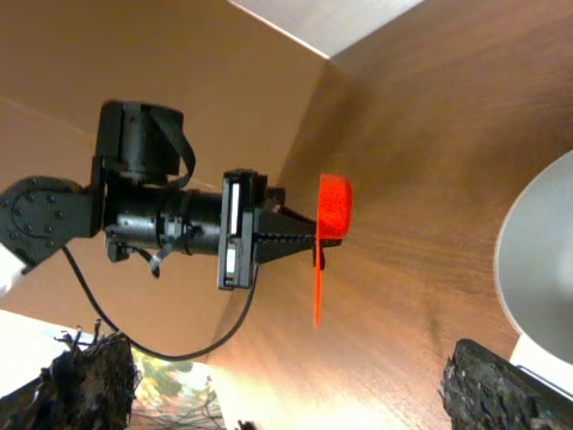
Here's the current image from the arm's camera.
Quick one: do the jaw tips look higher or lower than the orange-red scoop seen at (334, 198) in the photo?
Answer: lower
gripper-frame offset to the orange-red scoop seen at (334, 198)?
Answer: right by 1.2 in, then down by 1.9 in, then forward by 8.6 in
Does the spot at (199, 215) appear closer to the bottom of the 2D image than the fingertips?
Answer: no
